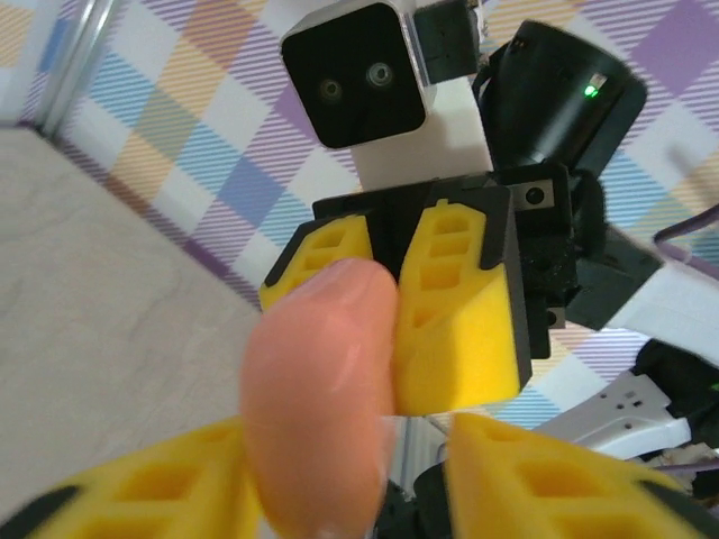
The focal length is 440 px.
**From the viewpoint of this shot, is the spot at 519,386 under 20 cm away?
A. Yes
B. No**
A

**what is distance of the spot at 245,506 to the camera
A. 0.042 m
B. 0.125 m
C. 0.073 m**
C

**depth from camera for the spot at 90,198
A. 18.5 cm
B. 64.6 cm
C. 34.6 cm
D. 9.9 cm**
B

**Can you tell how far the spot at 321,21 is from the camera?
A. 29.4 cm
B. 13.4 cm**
B

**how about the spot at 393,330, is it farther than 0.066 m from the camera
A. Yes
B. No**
A

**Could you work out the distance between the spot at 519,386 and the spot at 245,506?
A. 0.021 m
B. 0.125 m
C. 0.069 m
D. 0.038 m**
C

